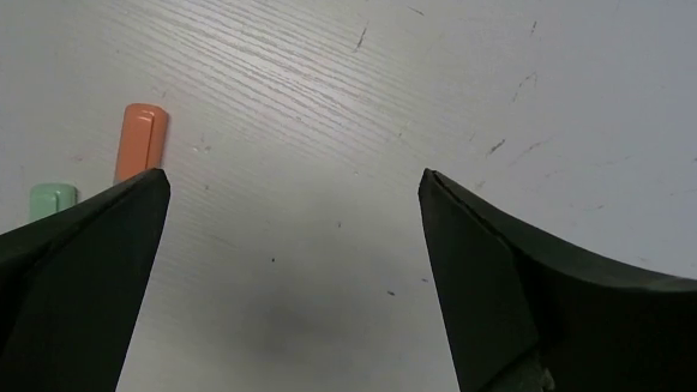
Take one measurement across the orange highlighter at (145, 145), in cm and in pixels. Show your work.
Real span ≈ 2.4 cm
Endpoints: (121, 141), (162, 148)
Span in the image = √((162 − 121)² + (148 − 141)²) = 42 px
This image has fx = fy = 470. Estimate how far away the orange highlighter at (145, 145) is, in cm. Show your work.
Distance = focal length × real span / span in the image = 470 × 2.4 / 42 = 26.9 cm
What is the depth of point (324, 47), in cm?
28.7
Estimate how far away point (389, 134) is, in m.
0.29
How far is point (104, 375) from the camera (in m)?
0.11
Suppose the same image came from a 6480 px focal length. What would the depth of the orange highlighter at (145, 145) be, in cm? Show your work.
Distance = focal length × real span / span in the image = 6480 × 2.4 / 42 = 370.3 cm
